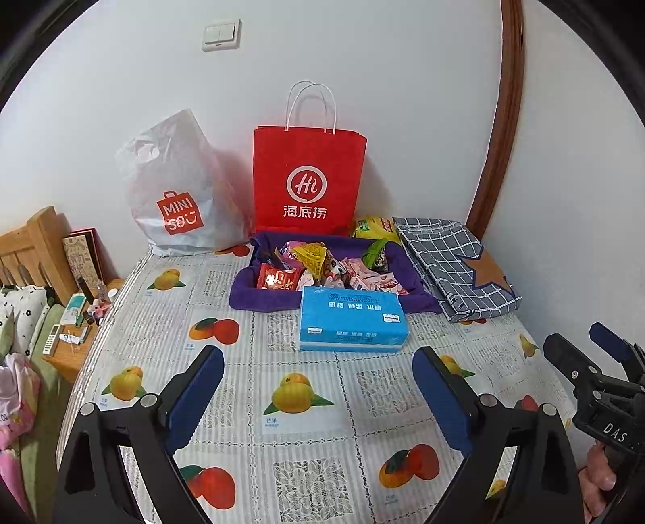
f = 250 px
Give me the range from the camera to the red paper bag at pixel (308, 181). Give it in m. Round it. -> 0.49 m.
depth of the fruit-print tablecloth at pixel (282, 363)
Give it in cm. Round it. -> 33 cm.
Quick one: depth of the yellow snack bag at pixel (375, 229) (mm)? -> 610 mm.
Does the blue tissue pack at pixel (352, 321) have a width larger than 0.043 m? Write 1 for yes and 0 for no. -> 1
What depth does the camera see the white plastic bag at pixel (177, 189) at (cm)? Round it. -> 40 cm.
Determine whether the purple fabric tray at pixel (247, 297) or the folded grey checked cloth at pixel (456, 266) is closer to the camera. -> The purple fabric tray.
